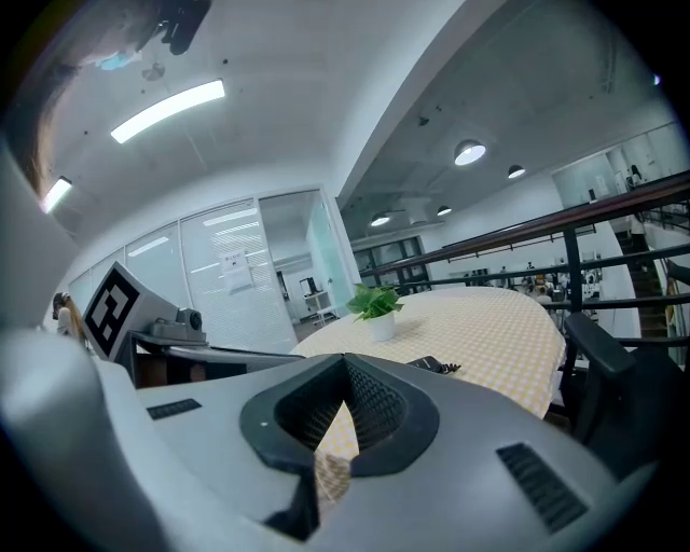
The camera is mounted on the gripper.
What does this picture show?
It shows a wide-angle view past a grey gripper of an office with a checked tablecloth, a potted plant, glass partitions and a dark railing.
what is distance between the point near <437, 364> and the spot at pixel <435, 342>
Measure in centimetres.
19
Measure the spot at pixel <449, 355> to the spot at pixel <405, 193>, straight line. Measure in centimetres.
560
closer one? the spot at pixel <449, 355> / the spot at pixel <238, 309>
spot at pixel <449, 355>
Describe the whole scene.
A gripper is held in front of a table with a yellow and white checked cloth, which has a green potted plant and a small black object with a coiled cord on it. Behind it are glass-walled rooms on the left and a railing on the right that looks over a lower area. Lights hang from a pale ceiling, and a black and white square marker stands on the left.
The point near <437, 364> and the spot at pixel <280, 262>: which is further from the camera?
spot at pixel <280, 262>
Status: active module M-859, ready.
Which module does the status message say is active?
M-859
